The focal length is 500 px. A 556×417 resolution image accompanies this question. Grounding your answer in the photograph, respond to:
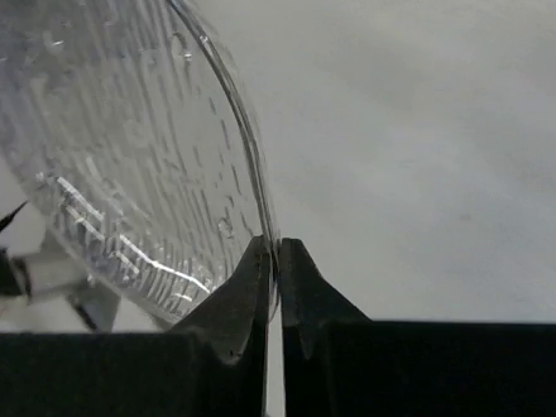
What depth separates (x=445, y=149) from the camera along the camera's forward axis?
1.025 ft

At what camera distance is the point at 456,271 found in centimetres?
32.0

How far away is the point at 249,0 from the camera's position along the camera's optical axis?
0.400m

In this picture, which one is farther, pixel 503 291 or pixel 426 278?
pixel 426 278

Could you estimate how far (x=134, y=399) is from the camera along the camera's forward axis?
0.032 meters

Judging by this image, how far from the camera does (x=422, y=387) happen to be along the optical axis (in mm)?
32

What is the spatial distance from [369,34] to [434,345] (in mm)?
331

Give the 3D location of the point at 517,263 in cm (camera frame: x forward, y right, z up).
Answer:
(29.5, 14.2, -3.2)

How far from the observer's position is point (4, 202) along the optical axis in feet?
2.558

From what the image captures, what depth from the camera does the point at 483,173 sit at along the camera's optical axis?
0.983 ft

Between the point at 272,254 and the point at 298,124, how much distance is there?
0.267 metres

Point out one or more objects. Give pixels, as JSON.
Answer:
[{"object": "ribbed clear plate", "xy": [96, 121]}]

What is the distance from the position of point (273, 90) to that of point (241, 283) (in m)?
0.312

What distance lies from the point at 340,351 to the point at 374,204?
1.066ft

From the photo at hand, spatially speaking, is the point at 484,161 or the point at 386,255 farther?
the point at 386,255

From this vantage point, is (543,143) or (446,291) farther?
(446,291)

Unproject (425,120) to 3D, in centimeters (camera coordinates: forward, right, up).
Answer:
(31.8, 9.5, 5.7)

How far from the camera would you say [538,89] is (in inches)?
10.71
